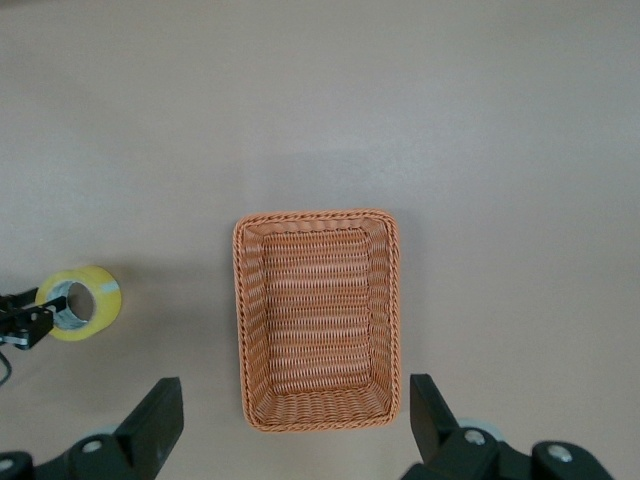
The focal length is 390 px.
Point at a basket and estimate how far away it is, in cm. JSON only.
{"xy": [318, 315], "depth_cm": 63.5}
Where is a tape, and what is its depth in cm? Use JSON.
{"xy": [70, 329], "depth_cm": 57.1}
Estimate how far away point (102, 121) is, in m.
0.61
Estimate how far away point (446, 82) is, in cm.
60.9
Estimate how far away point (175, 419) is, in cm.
14.2
